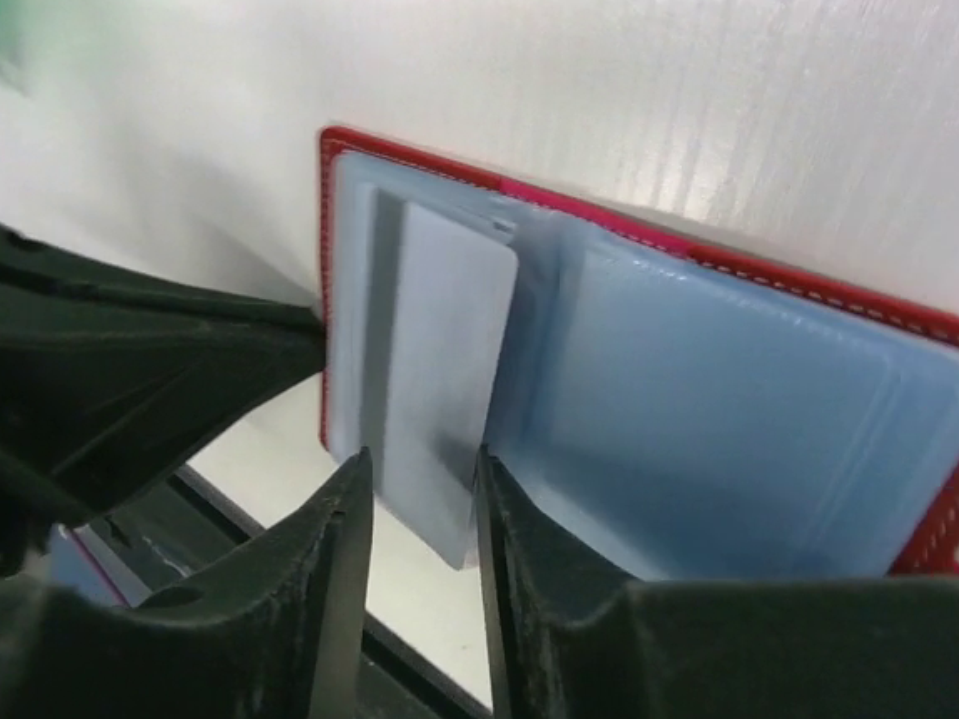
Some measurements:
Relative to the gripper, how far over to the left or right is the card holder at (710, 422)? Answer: Around 55 millimetres right.
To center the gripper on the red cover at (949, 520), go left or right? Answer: It's right for the red cover.
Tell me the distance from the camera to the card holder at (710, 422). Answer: It's about 124 millimetres away.
